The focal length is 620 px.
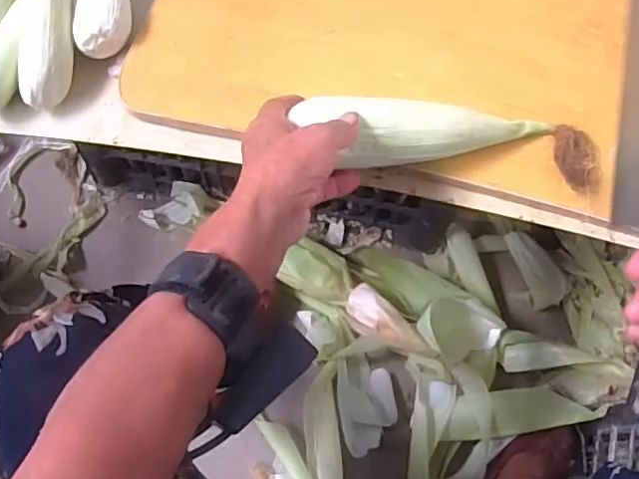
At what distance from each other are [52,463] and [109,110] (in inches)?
13.55

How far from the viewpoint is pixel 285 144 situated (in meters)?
0.360

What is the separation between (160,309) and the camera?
29.5 cm

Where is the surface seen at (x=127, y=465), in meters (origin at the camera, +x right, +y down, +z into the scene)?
(-0.086, 0.093, 0.243)

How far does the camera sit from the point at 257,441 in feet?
2.334

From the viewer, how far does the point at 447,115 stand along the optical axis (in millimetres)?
453

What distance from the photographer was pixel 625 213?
0.337 metres

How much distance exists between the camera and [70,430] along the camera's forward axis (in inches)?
9.69

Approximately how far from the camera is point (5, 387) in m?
0.296

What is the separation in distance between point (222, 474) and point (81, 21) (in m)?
0.532

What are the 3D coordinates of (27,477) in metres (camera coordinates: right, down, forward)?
(-0.133, 0.098, 0.235)

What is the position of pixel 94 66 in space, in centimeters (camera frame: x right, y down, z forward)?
(-20.5, -15.7, 51.1)

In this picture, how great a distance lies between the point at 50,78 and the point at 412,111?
0.301 metres

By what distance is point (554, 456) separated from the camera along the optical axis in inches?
25.67

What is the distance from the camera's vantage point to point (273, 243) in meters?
0.342
